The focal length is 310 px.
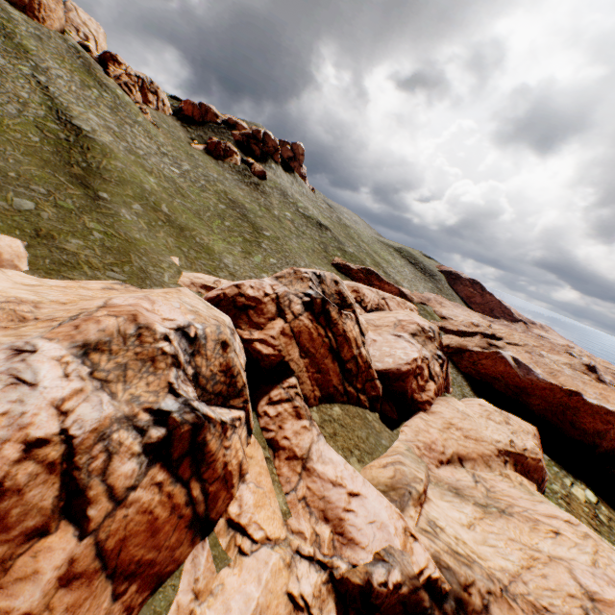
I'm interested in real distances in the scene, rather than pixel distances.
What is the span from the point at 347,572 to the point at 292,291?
58.9 ft

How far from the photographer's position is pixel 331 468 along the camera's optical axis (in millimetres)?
18422

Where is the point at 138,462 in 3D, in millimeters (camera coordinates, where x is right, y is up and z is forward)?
(-5480, -5043, 9992)

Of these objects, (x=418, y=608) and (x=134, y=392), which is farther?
(x=418, y=608)

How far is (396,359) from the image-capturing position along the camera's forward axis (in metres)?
29.5

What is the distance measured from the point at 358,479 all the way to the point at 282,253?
30465 mm

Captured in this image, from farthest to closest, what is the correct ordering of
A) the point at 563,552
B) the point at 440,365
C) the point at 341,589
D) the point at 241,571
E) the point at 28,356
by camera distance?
the point at 440,365, the point at 563,552, the point at 341,589, the point at 241,571, the point at 28,356

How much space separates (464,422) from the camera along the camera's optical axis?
2925 centimetres

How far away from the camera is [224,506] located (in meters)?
14.1

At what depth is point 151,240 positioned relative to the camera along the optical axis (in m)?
27.2

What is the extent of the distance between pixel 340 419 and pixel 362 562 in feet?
32.0

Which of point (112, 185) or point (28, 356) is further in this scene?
point (112, 185)

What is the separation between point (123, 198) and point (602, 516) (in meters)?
59.3

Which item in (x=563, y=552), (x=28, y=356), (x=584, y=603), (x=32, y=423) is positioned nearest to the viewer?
(x=32, y=423)

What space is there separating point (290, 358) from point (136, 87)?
177 feet

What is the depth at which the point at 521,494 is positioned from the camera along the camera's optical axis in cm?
2378

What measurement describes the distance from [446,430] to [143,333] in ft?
85.5

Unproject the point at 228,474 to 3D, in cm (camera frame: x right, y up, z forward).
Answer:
(-363, -762, 1406)

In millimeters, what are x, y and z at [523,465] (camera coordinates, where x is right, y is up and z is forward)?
(19929, -14603, 28406)

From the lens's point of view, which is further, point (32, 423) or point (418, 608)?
point (418, 608)

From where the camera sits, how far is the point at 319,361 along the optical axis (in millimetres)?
24188

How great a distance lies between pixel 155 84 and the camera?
5672 centimetres

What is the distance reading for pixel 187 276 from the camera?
2666 centimetres
